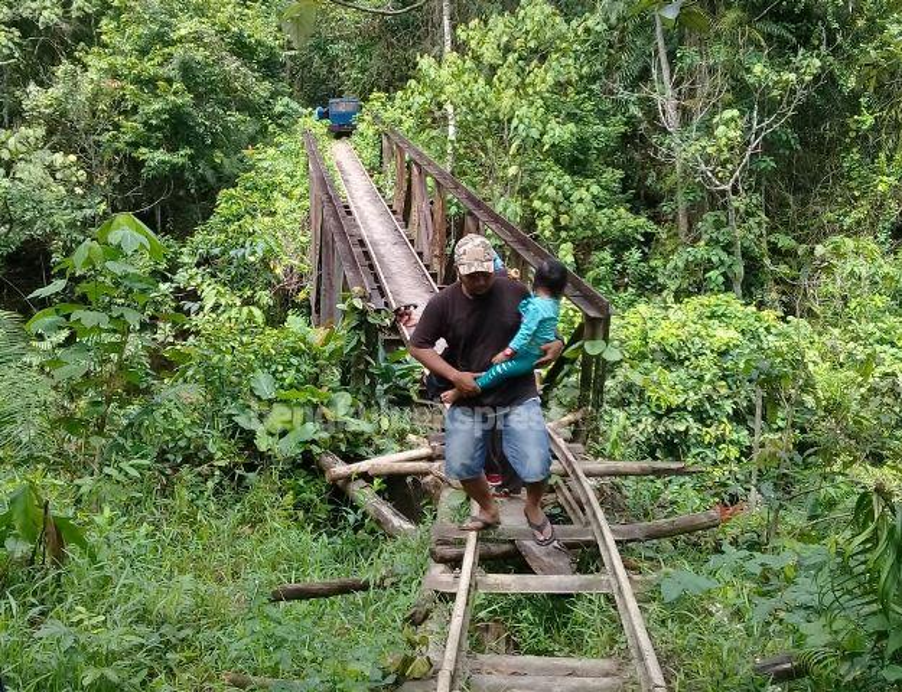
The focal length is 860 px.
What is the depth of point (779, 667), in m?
2.990
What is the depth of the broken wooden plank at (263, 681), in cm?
320.7
